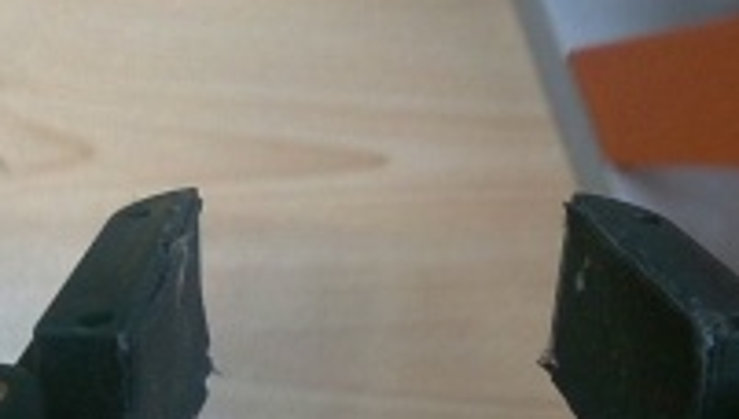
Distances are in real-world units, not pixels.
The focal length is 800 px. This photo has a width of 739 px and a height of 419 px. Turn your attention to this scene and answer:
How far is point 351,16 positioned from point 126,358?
177 millimetres

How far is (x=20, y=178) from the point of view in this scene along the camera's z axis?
0.574ft

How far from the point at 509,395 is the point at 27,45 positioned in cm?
14.4

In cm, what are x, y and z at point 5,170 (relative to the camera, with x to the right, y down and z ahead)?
(-8.3, -0.9, 17.5)

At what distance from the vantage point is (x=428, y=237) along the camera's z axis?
197mm

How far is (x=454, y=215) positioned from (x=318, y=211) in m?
0.04

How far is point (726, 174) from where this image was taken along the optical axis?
0.726ft

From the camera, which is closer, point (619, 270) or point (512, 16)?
point (619, 270)

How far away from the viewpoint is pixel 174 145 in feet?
0.63

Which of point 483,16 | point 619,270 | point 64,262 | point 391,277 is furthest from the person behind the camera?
point 483,16

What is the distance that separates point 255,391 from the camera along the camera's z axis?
16.5 cm

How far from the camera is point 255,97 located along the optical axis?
0.21 meters

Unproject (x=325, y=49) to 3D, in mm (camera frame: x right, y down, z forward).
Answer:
(-13, -44, 221)

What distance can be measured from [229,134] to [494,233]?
0.232ft

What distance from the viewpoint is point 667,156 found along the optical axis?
0.19 metres

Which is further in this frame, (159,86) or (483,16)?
(483,16)

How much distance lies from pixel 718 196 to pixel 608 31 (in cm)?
6.2

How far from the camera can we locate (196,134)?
0.20 metres

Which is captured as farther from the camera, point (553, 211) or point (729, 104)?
point (553, 211)

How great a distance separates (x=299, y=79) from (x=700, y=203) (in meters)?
0.11

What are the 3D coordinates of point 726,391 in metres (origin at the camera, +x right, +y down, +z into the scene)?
(0.032, 0.017, 0.075)

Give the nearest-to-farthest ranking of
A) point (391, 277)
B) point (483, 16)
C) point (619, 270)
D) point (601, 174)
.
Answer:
point (619, 270) → point (391, 277) → point (601, 174) → point (483, 16)

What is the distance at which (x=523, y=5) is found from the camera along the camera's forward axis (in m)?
0.25
